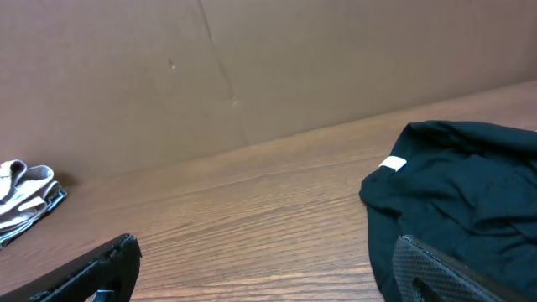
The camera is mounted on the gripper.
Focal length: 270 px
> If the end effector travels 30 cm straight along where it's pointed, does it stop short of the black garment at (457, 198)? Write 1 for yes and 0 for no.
0
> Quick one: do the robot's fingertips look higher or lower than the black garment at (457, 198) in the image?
In the image, the robot's fingertips appear lower than the black garment at (457, 198).
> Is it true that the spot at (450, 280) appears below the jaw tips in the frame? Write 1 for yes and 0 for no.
1.
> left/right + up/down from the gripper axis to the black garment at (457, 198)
You'd move 20.4 cm right and 9.6 cm down.
